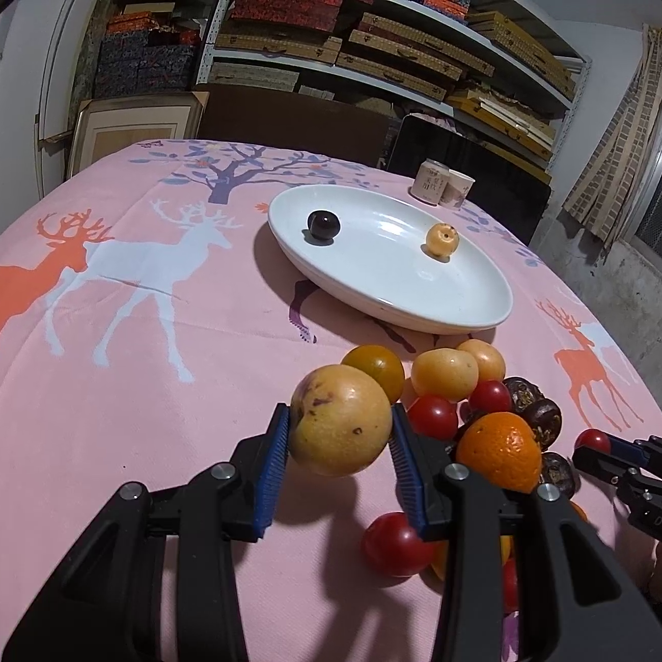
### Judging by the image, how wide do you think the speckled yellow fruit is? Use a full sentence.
In reality, the speckled yellow fruit is 4 centimetres wide.

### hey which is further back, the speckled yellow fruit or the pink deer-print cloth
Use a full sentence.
Of the speckled yellow fruit and the pink deer-print cloth, the one with the larger depth is the pink deer-print cloth.

